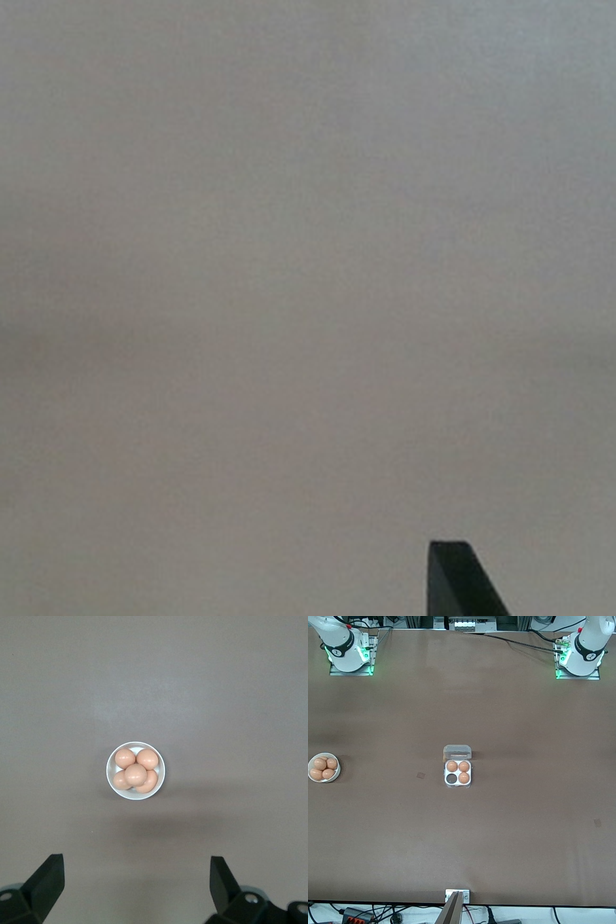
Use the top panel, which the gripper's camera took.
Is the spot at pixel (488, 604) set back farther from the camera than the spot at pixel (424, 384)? No.
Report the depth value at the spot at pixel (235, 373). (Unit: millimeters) 599
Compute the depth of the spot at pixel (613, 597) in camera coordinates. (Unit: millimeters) 680
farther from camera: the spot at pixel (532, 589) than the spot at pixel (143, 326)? Yes.
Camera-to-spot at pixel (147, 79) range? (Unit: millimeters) 536
